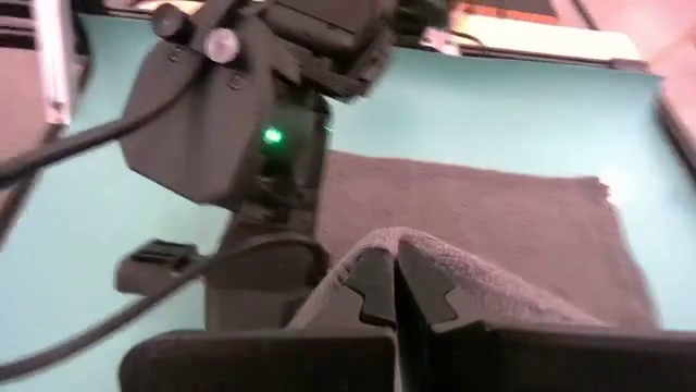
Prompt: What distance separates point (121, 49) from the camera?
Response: The z-distance from the camera to point (121, 49) is 16 inches.

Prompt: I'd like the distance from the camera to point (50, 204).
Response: Along the camera's viewing axis, point (50, 204) is 12 inches out.

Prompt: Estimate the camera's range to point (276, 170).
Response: Point (276, 170) lies at roughly 7 inches from the camera.

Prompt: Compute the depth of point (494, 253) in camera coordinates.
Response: The range from the camera to point (494, 253) is 13 inches.

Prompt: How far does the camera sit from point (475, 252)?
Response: In camera coordinates, point (475, 252) has a depth of 13 inches.

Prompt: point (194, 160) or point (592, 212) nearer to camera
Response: In the comparison between point (194, 160) and point (592, 212), the closer to the camera is point (194, 160).

